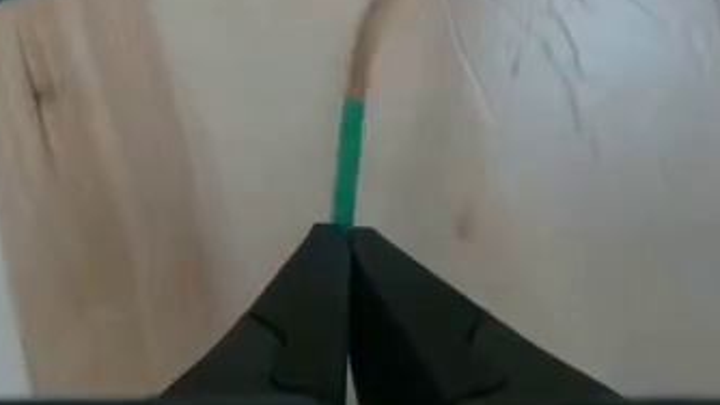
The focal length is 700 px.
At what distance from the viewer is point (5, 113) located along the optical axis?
12.5 centimetres

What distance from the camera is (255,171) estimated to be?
123 mm

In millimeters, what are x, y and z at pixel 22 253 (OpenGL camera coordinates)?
(-63, -10, -126)

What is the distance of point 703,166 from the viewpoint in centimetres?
11.9

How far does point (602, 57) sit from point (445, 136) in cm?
2.9

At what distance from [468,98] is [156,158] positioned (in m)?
0.056

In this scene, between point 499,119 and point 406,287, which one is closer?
point 406,287

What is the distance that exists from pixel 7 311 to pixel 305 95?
0.069m

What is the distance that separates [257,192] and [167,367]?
0.035 meters

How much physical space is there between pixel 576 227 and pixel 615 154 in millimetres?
14

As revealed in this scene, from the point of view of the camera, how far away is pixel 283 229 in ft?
0.405

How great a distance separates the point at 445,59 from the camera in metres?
0.120

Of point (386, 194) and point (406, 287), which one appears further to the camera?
point (386, 194)

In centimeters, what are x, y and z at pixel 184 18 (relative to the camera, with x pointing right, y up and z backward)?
(-3.2, 3.3, -12.3)

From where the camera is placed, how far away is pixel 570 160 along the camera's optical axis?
12.0 cm

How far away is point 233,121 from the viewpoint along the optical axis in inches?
4.84

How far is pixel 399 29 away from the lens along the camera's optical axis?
12.1 cm

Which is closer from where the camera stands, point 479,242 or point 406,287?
point 406,287

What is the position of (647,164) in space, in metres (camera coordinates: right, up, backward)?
(0.046, 0.006, -0.120)

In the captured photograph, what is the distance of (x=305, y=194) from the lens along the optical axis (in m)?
0.123
